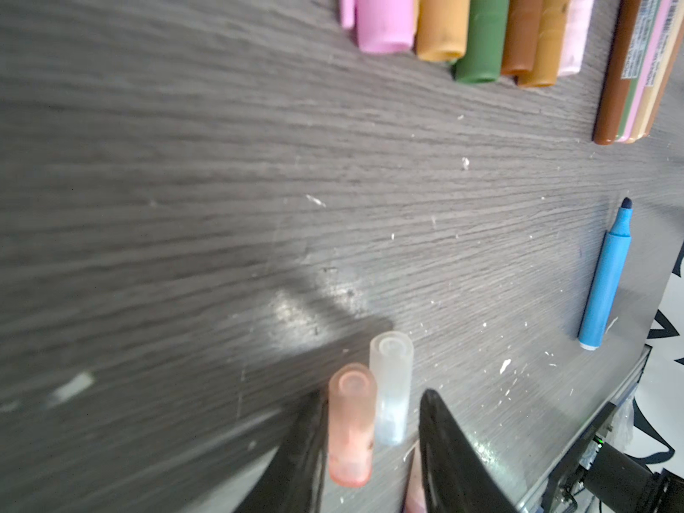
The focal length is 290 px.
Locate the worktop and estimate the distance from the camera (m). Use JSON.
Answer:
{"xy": [173, 222], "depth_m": 0.064}

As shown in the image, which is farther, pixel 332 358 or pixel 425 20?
pixel 332 358

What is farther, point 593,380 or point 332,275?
point 593,380

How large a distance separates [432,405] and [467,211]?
2.67 inches

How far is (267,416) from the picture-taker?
9.1cm

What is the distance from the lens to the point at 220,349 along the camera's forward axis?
0.077 metres

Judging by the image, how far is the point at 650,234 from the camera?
278 mm

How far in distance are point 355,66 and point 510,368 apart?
0.612ft

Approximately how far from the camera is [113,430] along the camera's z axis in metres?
0.071

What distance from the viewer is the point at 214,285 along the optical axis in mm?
72

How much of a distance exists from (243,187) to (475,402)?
6.61 inches

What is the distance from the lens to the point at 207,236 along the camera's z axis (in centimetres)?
6.8

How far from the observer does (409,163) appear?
0.290 feet

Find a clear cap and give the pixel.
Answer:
(390, 390)

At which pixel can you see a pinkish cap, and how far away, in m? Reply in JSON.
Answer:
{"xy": [351, 426], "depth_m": 0.092}

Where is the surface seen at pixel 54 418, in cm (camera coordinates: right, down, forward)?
(-5.6, 3.0, 6.5)

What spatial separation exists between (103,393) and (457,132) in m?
0.116

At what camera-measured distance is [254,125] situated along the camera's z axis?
0.213 feet

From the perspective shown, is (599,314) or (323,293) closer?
(323,293)

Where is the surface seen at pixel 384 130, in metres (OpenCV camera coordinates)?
(0.013, -0.034, 0.081)
